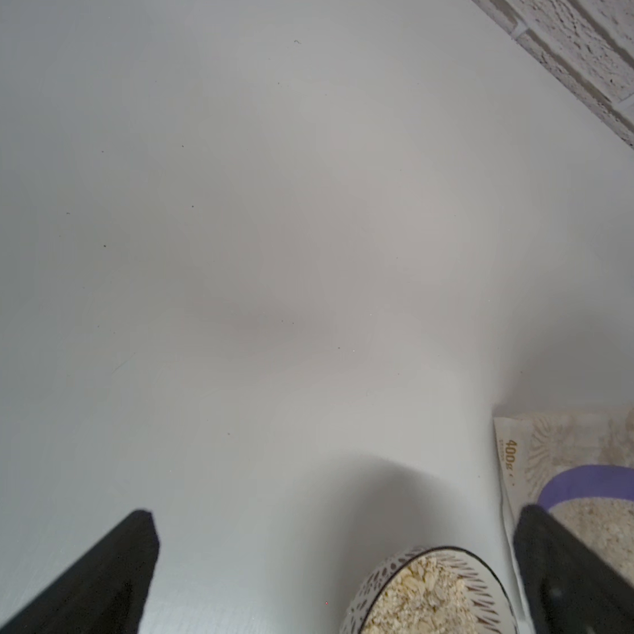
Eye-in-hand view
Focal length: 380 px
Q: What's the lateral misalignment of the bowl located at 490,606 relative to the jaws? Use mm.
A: 89 mm to the right
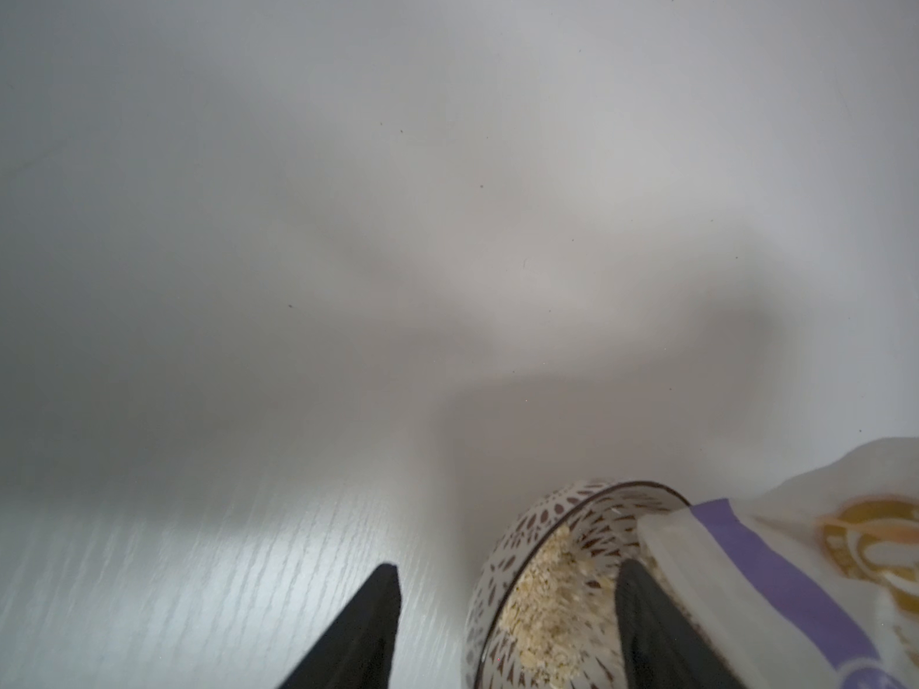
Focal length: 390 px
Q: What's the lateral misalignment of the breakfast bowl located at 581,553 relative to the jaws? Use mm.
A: 27 mm to the right
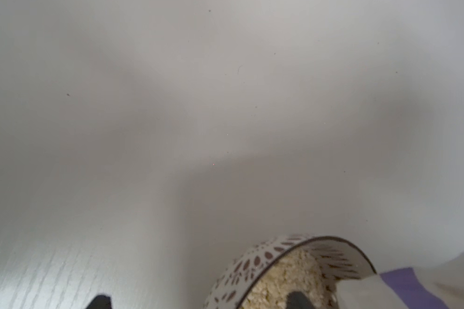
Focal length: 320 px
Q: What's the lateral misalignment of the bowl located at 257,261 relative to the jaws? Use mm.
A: 24 mm to the right
